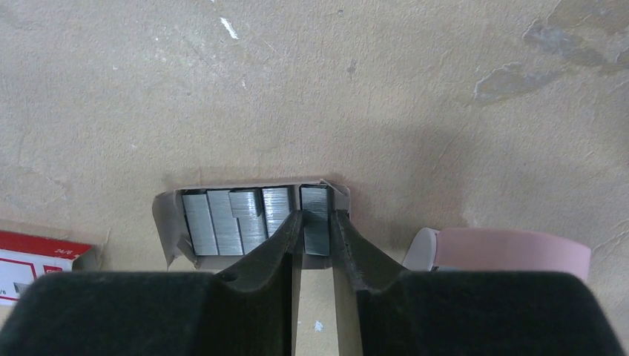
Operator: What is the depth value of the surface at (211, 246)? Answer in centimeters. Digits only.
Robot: 16.0
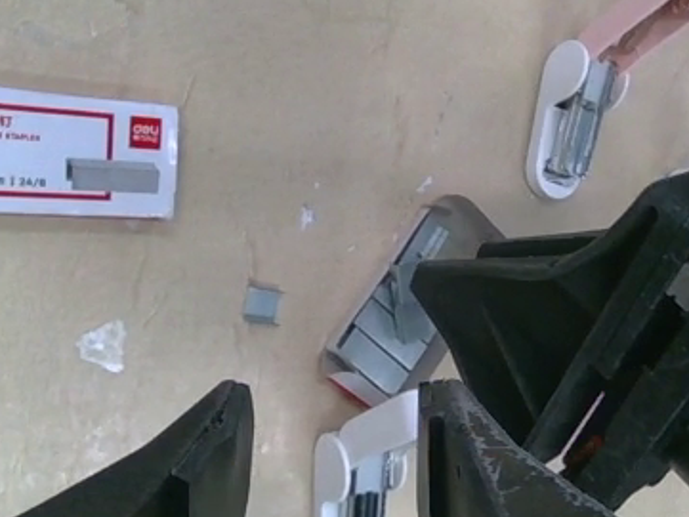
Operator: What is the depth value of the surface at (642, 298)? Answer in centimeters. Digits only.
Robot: 18.5
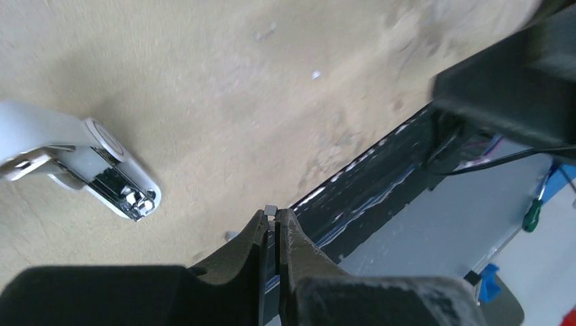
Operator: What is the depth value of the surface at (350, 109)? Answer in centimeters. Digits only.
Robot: 24.7
